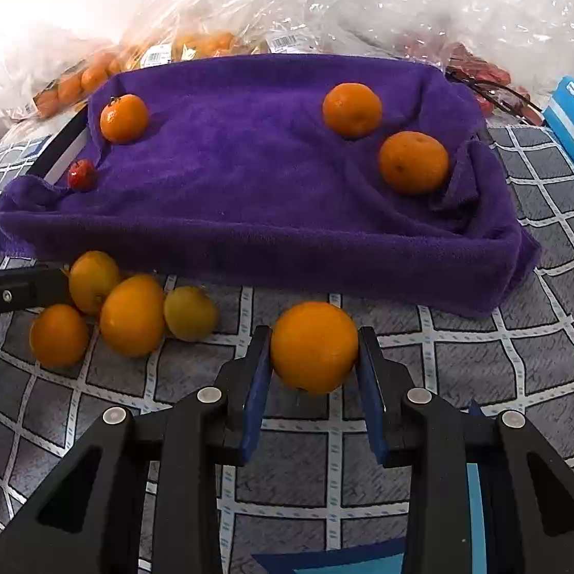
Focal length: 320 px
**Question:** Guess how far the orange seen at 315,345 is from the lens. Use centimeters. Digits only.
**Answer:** 9.8

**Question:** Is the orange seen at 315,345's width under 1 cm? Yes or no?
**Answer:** No

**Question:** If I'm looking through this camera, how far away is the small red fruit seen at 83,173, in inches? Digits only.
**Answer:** 7.1

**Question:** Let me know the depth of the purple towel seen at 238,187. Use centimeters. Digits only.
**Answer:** 18.5

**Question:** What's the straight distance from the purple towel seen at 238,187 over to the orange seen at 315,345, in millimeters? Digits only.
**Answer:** 120

